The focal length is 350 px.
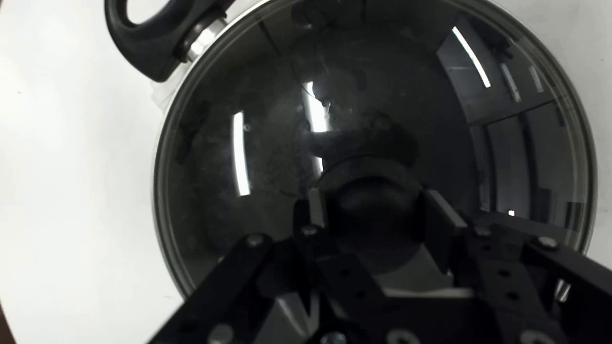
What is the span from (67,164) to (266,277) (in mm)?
309

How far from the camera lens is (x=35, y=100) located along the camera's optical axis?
321mm

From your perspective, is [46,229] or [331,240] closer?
[331,240]

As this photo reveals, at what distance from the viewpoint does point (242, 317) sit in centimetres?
9.4

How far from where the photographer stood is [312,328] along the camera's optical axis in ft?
0.371

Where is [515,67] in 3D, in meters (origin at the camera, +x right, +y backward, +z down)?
(0.117, -0.199, -0.060)

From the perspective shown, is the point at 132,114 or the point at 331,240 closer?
the point at 331,240

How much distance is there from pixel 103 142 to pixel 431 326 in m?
0.332

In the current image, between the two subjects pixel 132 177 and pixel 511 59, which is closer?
pixel 511 59

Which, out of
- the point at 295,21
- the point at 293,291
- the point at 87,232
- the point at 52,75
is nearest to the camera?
the point at 293,291

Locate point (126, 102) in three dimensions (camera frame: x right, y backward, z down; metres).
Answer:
(-0.164, -0.317, -0.064)

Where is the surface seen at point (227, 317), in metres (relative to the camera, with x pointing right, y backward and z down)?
(-0.020, -0.086, 0.035)

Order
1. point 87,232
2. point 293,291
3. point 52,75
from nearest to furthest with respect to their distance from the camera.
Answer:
point 293,291 → point 52,75 → point 87,232

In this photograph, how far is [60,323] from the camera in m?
0.361

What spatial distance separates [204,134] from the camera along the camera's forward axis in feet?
0.702

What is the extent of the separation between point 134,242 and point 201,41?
0.738 ft

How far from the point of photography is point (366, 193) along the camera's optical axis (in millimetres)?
156

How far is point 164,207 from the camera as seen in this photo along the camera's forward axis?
0.213 metres

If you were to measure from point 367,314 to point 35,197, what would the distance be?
37.8 centimetres

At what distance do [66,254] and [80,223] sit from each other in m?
0.037

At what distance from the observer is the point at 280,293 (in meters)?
0.117

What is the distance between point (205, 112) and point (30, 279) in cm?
29.8

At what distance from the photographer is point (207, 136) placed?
21.5 centimetres
